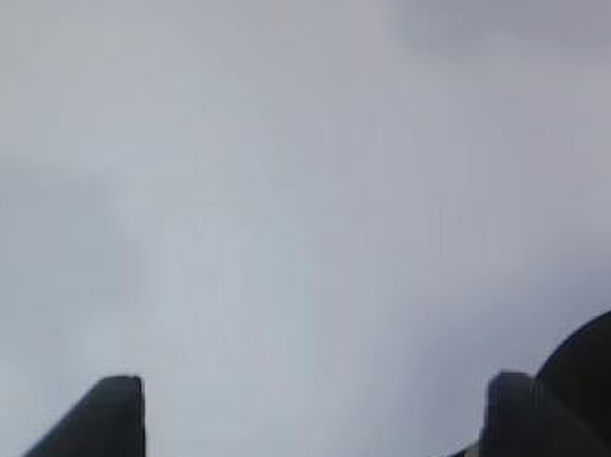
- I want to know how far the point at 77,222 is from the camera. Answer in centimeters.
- 29.8 centimeters
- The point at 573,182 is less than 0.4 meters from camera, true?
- yes
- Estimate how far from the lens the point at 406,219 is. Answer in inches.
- 11.5 inches
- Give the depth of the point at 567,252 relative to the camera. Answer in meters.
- 0.292 meters
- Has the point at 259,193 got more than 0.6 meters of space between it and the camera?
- no
